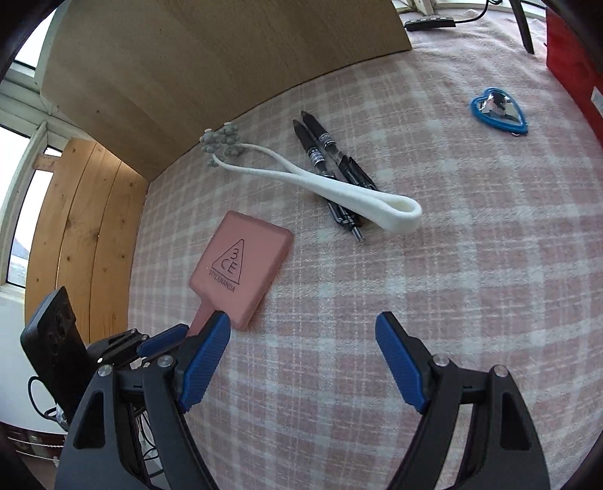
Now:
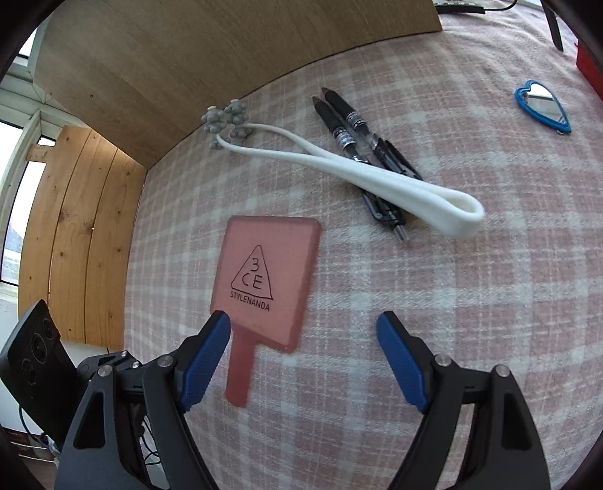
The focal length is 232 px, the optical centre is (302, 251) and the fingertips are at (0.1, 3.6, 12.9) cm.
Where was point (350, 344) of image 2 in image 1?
[319, 326]
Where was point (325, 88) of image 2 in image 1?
[304, 111]
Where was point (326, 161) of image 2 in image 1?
[299, 177]
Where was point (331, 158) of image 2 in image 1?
[302, 174]
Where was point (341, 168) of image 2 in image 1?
[309, 182]
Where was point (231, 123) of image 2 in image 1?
[225, 143]
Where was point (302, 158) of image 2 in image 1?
[279, 174]
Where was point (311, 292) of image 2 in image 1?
[288, 284]
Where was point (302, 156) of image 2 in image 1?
[279, 173]
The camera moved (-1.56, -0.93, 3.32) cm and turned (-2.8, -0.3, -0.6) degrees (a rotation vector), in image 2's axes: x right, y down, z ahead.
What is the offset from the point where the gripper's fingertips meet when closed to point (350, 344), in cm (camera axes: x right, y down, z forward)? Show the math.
Same point in image 1: (319, 326)
Lens distortion: small
Corrected for the turn = (319, 326) rotated by (2.8, 0.3, 0.6) degrees = (319, 314)
Shift in x = 319 − 350 = -31 px
Pixels from centre = 319 − 302 = 17 px
Depth = (focal length × move right − pixels from centre × move ahead) ÷ shift = (232 × (-1.56) − 17 × 3.32) ÷ (-31) = (-361.92 − 56.44) ÷ (-31) = -418.36 ÷ (-31) = 13.5 cm
Right of the camera ≈ 3.0 cm
Down from the camera ≈ 5.8 cm
From the fingertips = (right, down, depth) − fingertips = (3.0, 5.8, 13.5) − (0.1, 3.6, 12.9) = (2.9, 2.2, 0.6) cm
Between the fingers? no
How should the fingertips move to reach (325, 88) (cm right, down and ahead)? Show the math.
Same point in image 1: (304, 111)
Lens distortion: too large to triangulate
Depth by eye ≈ 16.6 cm
Right of the camera ≈ 2.0 cm
Down from the camera ≈ -14.3 cm
From the fingertips = (right, down, depth) − fingertips = (2.0, -14.3, 16.6) − (0.1, 3.6, 12.9) = (1.9, -17.9, 3.7) cm
Between the fingers? no
